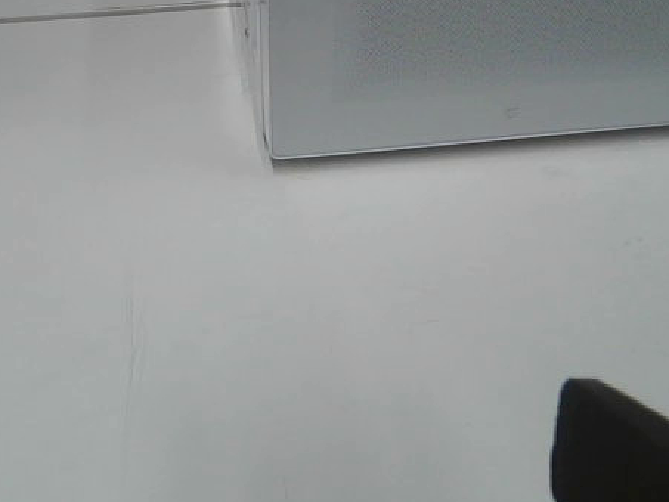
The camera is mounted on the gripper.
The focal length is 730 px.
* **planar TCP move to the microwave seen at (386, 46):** 0.08 metres to the right; 0.04 metres up
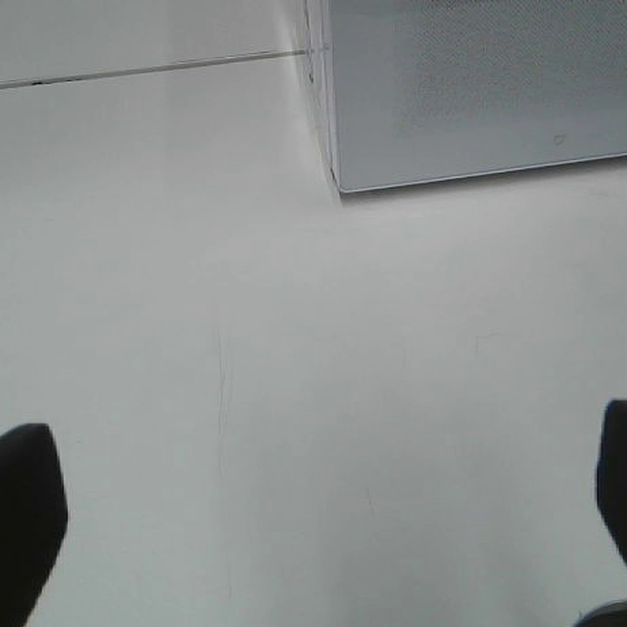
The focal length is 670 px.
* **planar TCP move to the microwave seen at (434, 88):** 0.07 metres to the right; 0.04 metres up
